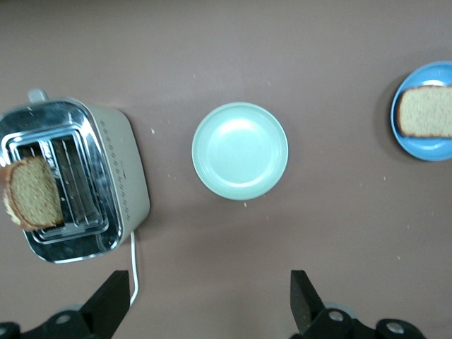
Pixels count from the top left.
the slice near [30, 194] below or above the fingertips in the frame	above
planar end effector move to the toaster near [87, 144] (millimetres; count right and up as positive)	-198, +82
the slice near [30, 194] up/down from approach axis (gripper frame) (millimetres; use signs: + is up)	+11
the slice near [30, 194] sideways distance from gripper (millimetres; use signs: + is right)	-273
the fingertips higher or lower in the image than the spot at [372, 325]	higher
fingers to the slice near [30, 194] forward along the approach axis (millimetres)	226
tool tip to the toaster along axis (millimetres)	245
